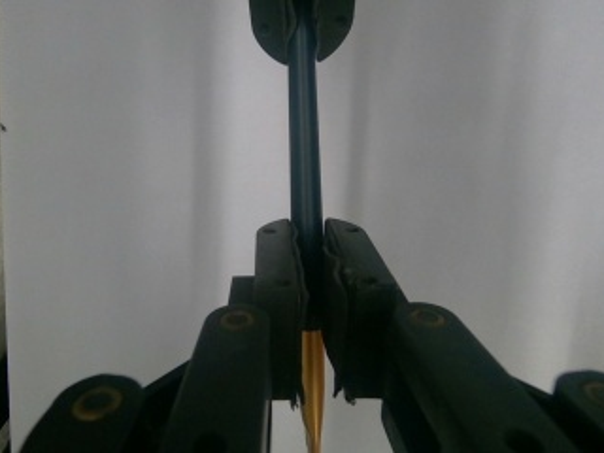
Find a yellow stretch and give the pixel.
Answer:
(312, 387)

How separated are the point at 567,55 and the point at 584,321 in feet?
0.397

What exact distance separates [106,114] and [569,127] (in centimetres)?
20.4

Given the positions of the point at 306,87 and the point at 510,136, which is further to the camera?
the point at 510,136

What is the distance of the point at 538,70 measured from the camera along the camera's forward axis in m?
0.184

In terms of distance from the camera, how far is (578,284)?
0.198 meters

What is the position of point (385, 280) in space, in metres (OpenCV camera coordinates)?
(0.015, 0.009, 0.073)

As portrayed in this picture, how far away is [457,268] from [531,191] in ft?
0.155

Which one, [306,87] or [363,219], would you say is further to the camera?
[363,219]

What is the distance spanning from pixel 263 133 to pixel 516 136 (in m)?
0.112

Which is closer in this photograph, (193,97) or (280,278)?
(280,278)

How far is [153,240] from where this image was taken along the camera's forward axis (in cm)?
18.5

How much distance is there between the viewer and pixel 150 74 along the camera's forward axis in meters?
0.174

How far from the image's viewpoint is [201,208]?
18.4 cm

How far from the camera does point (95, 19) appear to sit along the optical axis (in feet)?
0.557

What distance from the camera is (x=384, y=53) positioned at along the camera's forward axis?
179 millimetres

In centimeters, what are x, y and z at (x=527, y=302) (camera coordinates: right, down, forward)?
(10.5, 3.6, 19.9)

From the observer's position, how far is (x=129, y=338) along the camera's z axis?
0.624ft
